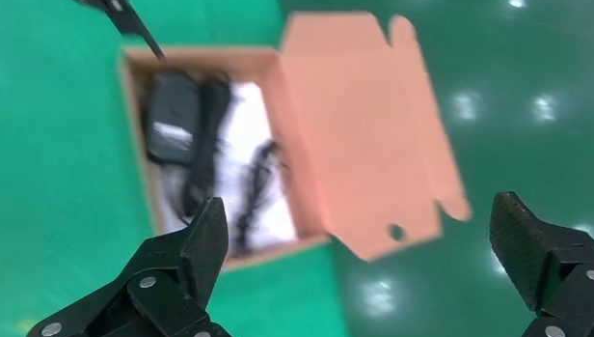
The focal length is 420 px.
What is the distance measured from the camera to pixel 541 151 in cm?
72.8

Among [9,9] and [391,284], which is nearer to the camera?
[9,9]

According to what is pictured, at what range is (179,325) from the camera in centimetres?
8.8

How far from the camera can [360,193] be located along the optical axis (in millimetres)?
523

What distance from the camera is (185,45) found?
534mm

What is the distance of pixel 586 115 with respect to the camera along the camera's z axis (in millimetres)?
836

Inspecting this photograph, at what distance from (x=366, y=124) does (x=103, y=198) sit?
1.062ft

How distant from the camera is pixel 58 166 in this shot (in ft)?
1.425

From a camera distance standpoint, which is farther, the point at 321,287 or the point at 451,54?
the point at 451,54

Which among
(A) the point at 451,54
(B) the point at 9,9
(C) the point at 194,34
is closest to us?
(B) the point at 9,9

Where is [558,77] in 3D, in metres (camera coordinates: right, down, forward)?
(0.538, -0.187, 0.826)

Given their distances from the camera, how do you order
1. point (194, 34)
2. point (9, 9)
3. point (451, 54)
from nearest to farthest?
1. point (9, 9)
2. point (194, 34)
3. point (451, 54)

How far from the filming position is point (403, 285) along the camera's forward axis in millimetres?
552

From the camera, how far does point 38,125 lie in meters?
0.437

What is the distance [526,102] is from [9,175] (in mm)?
779

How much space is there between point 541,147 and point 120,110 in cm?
68.6

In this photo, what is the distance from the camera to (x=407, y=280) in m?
0.556

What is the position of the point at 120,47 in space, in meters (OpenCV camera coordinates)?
(-0.199, -0.136, 0.497)

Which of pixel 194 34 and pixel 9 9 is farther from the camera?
pixel 194 34

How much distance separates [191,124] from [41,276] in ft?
0.702

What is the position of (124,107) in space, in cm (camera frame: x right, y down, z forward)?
(-18.8, -6.6, 48.0)

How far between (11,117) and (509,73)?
2.449 feet

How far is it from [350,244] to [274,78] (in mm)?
228
